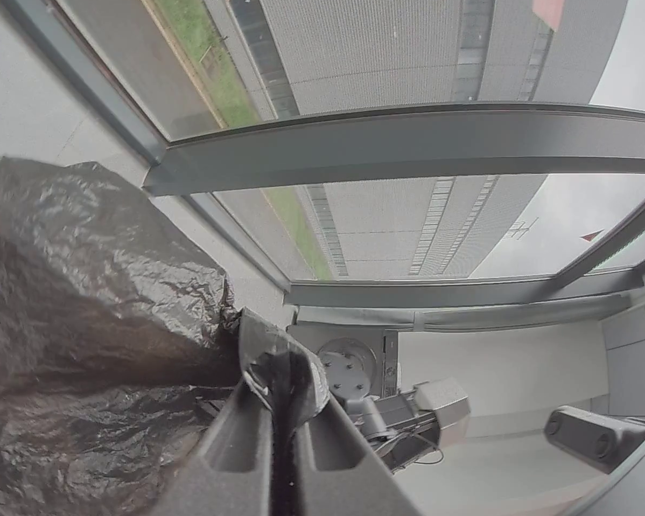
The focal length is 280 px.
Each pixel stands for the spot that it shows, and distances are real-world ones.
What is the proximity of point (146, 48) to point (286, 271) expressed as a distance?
60.29 inches

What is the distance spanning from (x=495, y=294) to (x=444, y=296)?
0.364 metres

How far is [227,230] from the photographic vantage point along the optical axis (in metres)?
1.167

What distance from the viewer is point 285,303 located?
2.107 m

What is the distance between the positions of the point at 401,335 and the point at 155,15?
234.9 cm

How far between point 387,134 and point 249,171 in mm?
337

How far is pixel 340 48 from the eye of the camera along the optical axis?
0.478 m

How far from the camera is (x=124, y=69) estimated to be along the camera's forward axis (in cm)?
49.9

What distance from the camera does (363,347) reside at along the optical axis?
2.048 m

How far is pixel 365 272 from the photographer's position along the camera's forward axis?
1753 millimetres

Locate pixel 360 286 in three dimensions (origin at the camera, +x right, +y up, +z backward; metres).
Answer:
(0.276, -0.207, -2.016)

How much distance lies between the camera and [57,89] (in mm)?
376

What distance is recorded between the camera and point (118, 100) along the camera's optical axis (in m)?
0.524

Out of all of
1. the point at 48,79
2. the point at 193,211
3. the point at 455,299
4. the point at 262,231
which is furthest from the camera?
the point at 455,299

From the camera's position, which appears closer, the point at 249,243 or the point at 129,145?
the point at 129,145

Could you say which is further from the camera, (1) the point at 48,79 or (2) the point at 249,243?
(2) the point at 249,243

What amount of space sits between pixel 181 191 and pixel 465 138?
737 millimetres

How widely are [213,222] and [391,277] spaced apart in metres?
1.159

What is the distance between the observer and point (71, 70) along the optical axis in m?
0.376

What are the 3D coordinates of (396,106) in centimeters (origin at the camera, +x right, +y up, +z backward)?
(19.2, 36.3, -61.8)

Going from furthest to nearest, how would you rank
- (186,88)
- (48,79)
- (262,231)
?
(262,231) → (186,88) → (48,79)

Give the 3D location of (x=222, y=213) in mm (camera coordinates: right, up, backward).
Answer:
(-422, 186, -1113)

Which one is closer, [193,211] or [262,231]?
[193,211]
